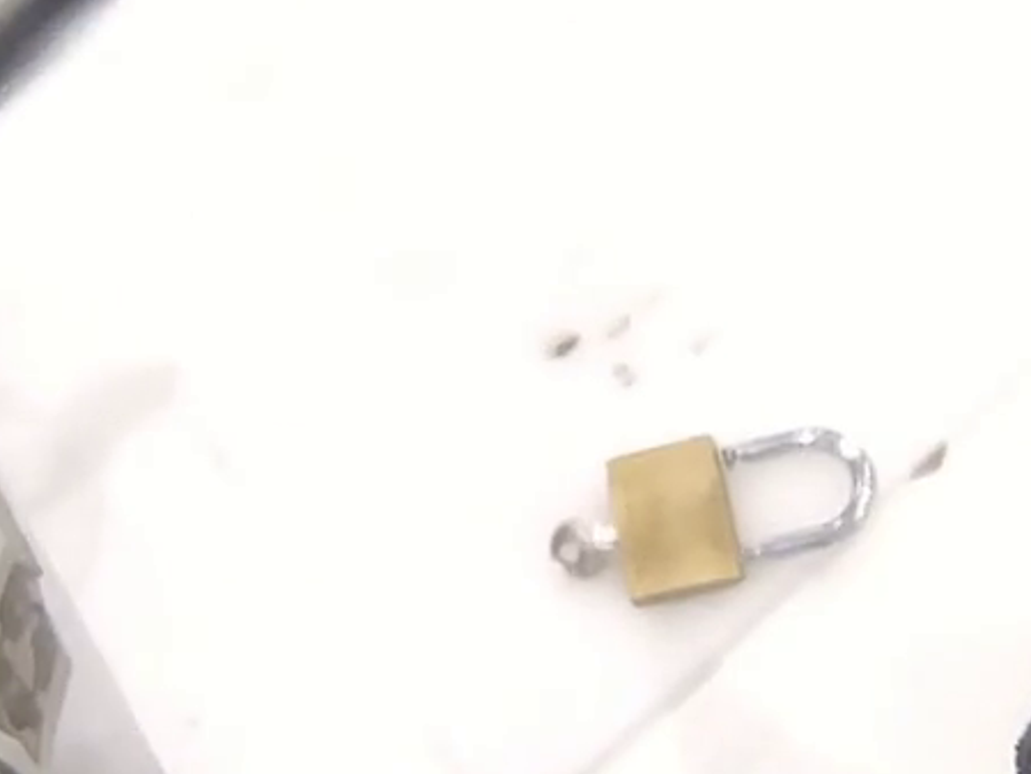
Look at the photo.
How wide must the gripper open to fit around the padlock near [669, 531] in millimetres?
Roughly 44 millimeters.

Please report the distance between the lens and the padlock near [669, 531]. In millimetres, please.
About 324 millimeters from the camera.

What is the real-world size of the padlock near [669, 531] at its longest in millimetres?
Probably 100 millimeters.

